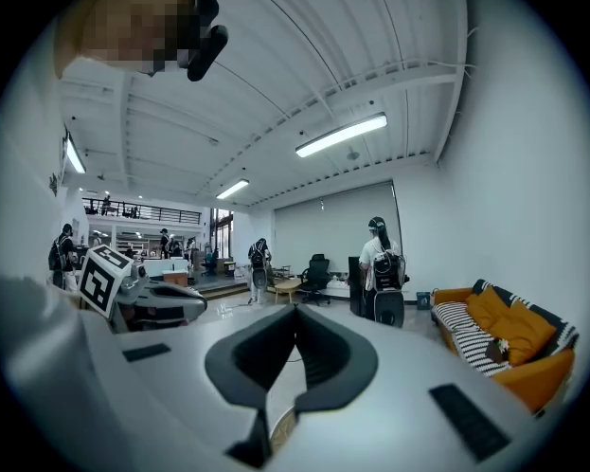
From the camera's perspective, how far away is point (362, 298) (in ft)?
7.358

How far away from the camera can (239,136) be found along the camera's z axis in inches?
74.24

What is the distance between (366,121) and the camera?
1.255 meters

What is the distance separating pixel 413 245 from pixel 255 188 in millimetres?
4136

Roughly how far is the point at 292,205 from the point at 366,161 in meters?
2.539

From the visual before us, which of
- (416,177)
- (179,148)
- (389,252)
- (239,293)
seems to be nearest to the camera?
(389,252)

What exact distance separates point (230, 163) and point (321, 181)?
227.3 centimetres

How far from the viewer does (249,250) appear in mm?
3515

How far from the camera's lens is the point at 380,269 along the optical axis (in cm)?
131.9

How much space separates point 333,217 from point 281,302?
2566 millimetres

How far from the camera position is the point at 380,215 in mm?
3016

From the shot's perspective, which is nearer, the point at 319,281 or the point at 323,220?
the point at 319,281

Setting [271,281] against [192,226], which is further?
[192,226]

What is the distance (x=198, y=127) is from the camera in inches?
60.25

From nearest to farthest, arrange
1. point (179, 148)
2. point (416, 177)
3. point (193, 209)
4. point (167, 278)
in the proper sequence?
point (179, 148) → point (416, 177) → point (167, 278) → point (193, 209)

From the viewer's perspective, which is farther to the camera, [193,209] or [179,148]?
[193,209]

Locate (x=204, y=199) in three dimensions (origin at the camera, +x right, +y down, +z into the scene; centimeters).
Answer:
(-295.1, -118.3, 411.4)

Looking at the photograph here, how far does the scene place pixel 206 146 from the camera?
1.976 metres

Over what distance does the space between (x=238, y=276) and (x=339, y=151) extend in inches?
195.21

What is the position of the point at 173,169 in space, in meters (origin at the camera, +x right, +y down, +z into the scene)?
(-2.615, -1.439, 2.369)

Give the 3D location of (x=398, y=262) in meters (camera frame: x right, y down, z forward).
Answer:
(1.042, 0.264, 1.249)

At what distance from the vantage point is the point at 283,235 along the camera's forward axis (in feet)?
15.395

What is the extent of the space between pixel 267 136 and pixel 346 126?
1162 millimetres
